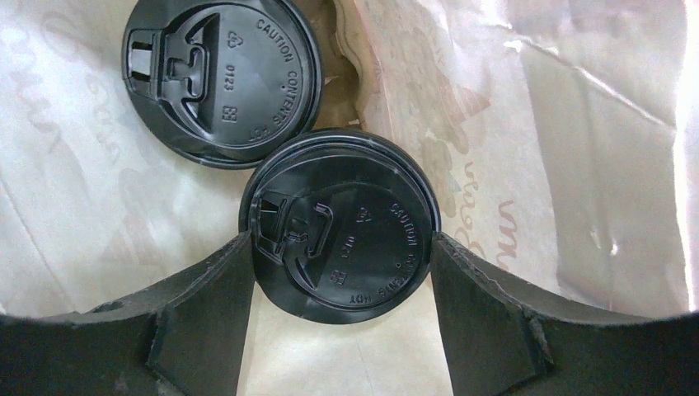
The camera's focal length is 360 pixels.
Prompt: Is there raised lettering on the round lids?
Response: Yes, both lids have raised lettering on them.

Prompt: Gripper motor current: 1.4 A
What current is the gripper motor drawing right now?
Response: 1.4 A

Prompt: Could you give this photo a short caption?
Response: A gripper holds a round black lid beside another one, over a pale, crinkled wrapping.

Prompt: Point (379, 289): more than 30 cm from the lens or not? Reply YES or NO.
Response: NO

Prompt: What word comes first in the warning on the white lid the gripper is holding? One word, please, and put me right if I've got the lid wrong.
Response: Caution (the lid is black)

